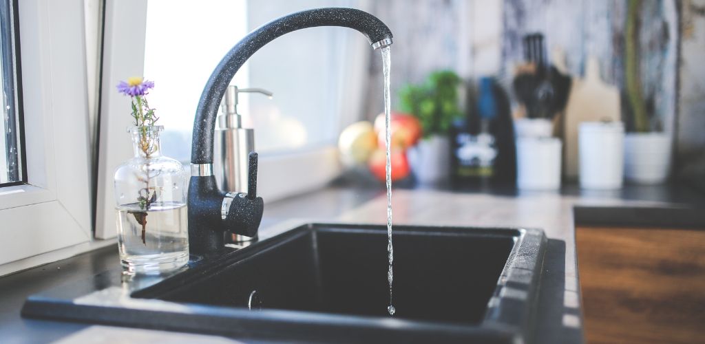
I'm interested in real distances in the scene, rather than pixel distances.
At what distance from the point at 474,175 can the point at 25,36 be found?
1.46 m

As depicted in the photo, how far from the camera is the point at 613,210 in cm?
142

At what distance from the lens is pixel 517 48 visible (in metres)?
2.09

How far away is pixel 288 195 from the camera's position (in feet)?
5.72

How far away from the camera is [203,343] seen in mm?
537

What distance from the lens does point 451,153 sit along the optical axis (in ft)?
6.90

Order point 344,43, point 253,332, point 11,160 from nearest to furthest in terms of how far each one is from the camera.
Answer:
1. point 253,332
2. point 11,160
3. point 344,43

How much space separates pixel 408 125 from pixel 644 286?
87 centimetres

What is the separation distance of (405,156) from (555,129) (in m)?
0.49

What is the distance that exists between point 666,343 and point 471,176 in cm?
81

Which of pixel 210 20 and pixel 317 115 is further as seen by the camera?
pixel 317 115

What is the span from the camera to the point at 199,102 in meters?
0.86

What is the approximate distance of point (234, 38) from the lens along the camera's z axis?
1.48 meters

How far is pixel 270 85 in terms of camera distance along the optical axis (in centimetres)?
169

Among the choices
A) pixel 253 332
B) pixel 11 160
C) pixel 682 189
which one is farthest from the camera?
pixel 682 189

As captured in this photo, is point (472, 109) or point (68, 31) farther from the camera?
point (472, 109)

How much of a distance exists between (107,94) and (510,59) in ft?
4.82

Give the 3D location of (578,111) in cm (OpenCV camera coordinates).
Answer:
(72, -19, 203)

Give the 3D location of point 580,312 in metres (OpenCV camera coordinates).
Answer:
(0.22, 0.13, 0.61)

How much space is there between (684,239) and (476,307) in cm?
64

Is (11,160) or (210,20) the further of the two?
(210,20)

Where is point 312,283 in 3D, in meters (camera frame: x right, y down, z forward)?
(-0.07, 0.19, 1.08)

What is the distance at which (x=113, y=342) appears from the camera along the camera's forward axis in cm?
55
